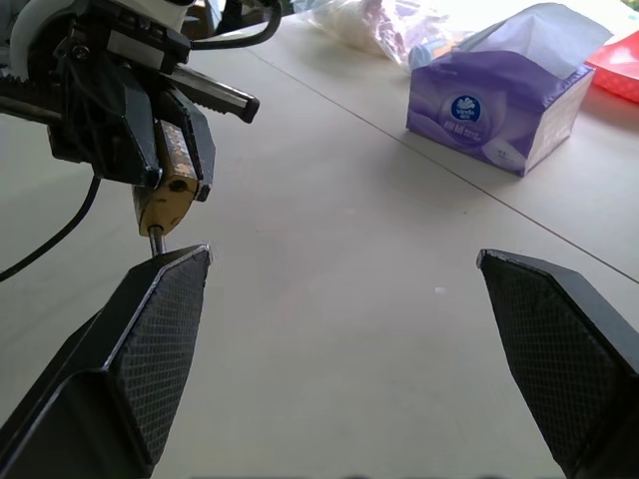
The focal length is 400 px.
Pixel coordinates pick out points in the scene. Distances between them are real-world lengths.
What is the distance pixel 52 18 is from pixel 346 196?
222 mm

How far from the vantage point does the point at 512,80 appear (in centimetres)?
27.7

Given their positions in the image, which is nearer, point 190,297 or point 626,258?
point 190,297

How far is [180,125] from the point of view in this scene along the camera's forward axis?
153 mm

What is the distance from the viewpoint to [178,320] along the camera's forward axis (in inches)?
3.11

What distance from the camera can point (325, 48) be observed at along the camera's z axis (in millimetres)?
543

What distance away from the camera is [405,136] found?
0.36 m

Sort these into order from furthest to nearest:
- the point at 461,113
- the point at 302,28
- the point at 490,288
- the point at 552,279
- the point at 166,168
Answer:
the point at 302,28 > the point at 461,113 > the point at 166,168 > the point at 490,288 > the point at 552,279

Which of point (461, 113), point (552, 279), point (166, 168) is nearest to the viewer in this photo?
point (552, 279)

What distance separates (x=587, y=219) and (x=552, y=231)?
0.03 metres

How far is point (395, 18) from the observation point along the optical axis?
47.1 cm

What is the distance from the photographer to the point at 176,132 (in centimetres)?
14.7

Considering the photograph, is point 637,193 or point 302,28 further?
point 302,28

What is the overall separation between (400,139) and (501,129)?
3.78 inches

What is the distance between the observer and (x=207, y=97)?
18.1 centimetres

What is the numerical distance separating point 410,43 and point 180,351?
0.45 meters

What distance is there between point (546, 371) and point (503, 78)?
0.27 metres

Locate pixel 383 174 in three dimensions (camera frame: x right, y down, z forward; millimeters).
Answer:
(59, -55, 334)

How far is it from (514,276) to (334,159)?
0.29m

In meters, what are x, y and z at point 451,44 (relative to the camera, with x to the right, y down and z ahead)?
(0.143, -0.203, 0.408)

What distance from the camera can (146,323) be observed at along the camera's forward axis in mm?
65

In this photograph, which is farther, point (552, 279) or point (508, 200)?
point (508, 200)

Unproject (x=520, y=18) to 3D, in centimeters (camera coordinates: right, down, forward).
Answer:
(15.5, -16.6, 29.3)
